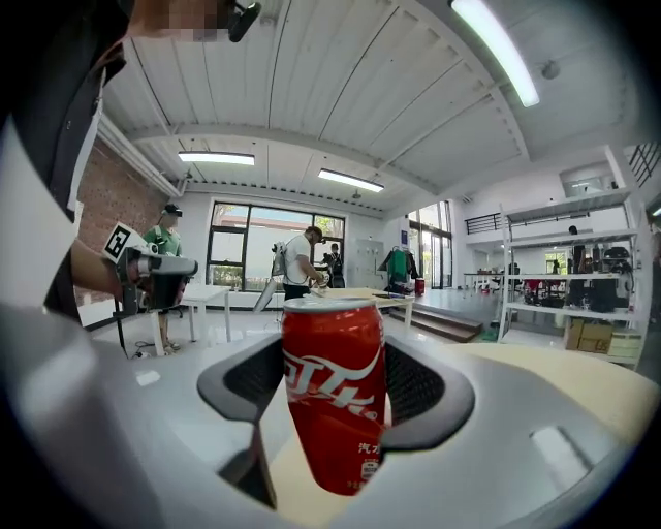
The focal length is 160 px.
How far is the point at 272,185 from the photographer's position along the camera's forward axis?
319.9 cm

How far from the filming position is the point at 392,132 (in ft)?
5.438

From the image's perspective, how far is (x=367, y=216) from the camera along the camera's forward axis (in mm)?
4396

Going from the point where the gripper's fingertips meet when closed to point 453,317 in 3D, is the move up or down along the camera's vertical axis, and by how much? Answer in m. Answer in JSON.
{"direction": "down", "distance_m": 1.070}

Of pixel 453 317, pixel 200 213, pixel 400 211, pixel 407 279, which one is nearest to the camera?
pixel 453 317

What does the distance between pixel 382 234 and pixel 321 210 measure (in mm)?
1962

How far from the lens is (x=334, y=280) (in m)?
3.494

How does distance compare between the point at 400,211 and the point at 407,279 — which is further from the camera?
the point at 407,279

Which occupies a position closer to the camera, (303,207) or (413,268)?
(303,207)

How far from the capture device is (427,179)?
8.550 ft

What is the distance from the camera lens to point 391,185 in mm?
3028

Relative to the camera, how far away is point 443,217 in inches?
212.52

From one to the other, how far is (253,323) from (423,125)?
3956mm

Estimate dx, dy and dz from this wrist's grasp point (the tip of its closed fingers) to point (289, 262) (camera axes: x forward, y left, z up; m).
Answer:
(1.564, 0.495, 0.017)

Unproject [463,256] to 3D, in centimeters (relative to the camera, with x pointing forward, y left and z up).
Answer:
(513.2, -503.0, 11.4)

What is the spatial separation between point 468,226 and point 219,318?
26.552 ft

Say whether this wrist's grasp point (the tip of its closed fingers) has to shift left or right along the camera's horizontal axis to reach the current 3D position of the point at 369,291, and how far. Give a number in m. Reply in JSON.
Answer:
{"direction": "right", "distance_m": 0.475}

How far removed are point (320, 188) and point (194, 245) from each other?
3173mm

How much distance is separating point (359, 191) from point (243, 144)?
2.533m

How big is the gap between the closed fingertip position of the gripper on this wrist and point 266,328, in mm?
2763

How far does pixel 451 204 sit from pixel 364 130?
18.970ft

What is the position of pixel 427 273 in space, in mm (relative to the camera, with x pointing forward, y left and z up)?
(5248, -3373, -502)

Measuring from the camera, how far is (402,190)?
3199mm

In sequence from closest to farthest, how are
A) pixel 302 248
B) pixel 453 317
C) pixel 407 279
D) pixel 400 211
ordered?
pixel 302 248 < pixel 453 317 < pixel 400 211 < pixel 407 279

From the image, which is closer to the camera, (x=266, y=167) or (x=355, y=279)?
(x=266, y=167)

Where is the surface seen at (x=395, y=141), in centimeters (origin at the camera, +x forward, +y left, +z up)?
(180.5, -83.9, 167.2)

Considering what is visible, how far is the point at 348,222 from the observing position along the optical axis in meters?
4.179
